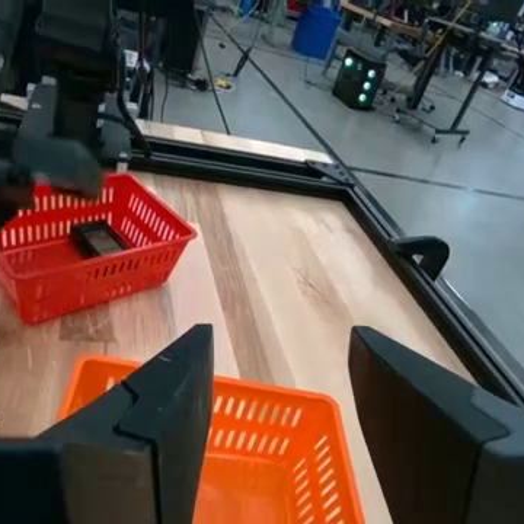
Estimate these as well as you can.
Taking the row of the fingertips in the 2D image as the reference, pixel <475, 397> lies below it.
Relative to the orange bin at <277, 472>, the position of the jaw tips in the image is higher.
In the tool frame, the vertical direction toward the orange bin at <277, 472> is down.
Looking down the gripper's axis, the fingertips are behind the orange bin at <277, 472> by 0.135 m.
